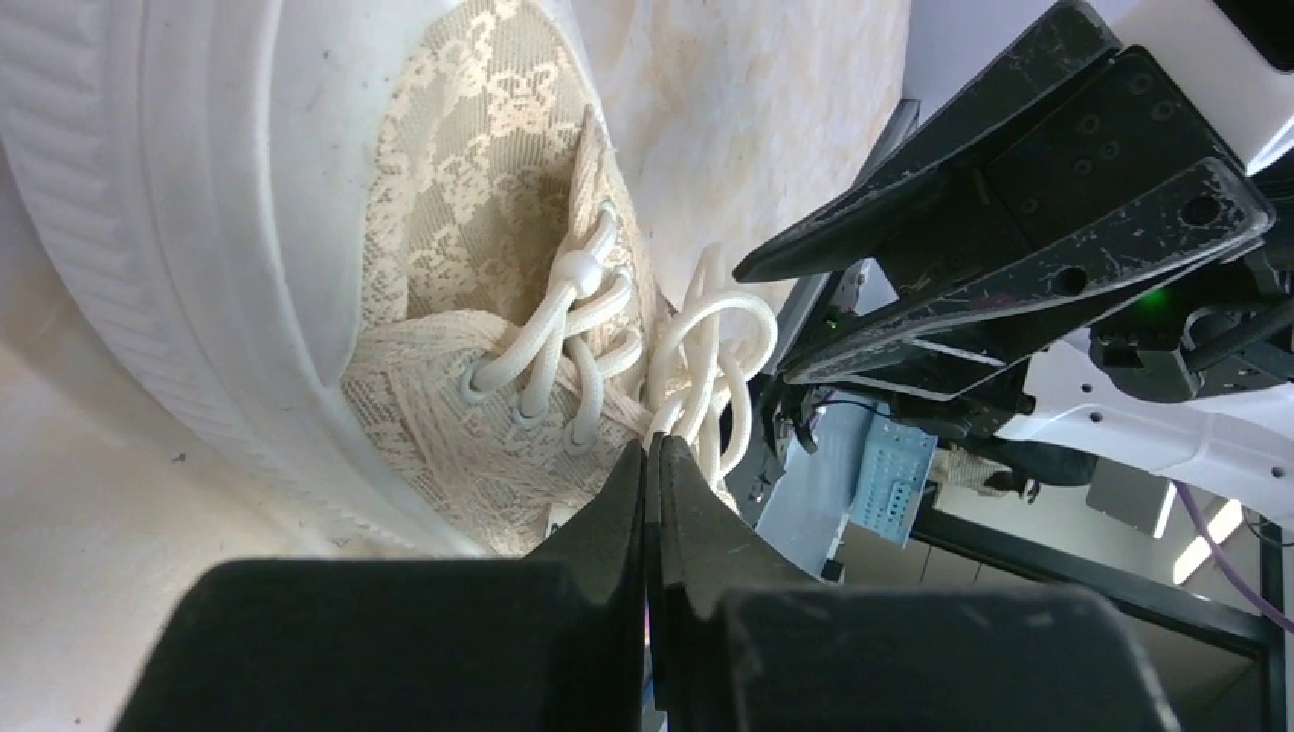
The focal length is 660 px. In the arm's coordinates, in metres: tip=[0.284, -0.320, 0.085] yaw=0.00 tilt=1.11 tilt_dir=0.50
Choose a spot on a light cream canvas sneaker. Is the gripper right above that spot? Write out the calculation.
Light cream canvas sneaker: at (524, 365)
Going straight down, the gripper lands at: (436, 383)
Gap right in the picture ~ -0.026 m (as if seen from straight overhead; perspective puts the point's pixel right of the landing spot)
Gap up in the picture ~ 0.028 m
Picture right, in the arm's axes = (cos(yaw), sin(yaw)) = (cos(0.00), sin(0.00)) = (1.000, 0.000)
Picture up, in the arm's axes = (-sin(yaw), cos(yaw)) = (0.000, 1.000)
Move = gap right * picture right + gap up * picture up = -0.026 * (1.000, 0.000) + 0.028 * (0.000, 1.000) = (-0.026, 0.028) m
New position = tip + move = (0.284, -0.320) + (-0.026, 0.028) = (0.258, -0.292) m
Distance to move = sqrt((-0.026)**2 + 0.028**2) = 0.038 m
Lined up (within 0.02 m)? 0.038 >= 0.02, so no
